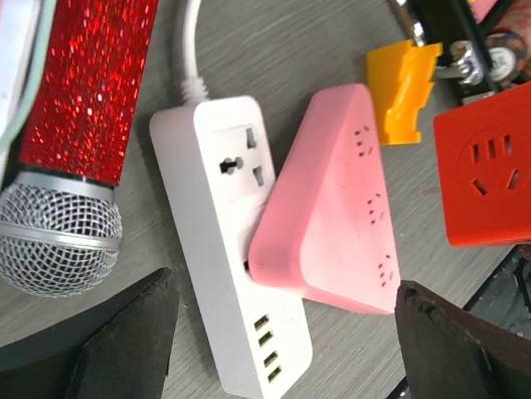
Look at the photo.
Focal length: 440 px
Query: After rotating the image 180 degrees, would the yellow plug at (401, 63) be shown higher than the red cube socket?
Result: no
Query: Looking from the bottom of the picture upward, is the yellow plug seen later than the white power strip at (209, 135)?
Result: yes
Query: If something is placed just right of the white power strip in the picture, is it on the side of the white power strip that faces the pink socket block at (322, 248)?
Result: yes
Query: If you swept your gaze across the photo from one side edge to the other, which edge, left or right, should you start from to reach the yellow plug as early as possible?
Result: right
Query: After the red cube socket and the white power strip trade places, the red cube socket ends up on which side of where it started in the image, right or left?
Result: left
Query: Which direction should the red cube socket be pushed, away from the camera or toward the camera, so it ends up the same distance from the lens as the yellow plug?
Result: away from the camera
